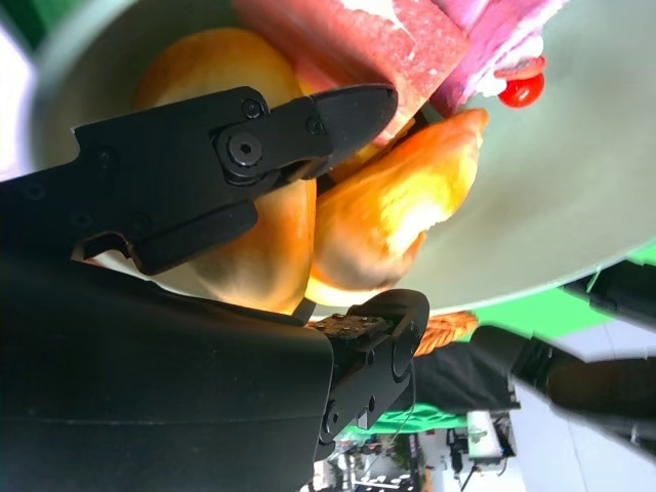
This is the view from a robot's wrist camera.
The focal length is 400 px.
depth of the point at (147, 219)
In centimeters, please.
Its depth is about 7.0 centimeters.
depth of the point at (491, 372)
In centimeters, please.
Its depth is about 108.3 centimeters.
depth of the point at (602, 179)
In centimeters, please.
Its depth is about 19.5 centimeters.
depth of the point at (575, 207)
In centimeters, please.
Its depth is about 20.4 centimeters.
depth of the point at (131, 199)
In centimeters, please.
Its depth is about 6.8 centimeters.
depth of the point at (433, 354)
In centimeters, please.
Its depth is about 102.7 centimeters.
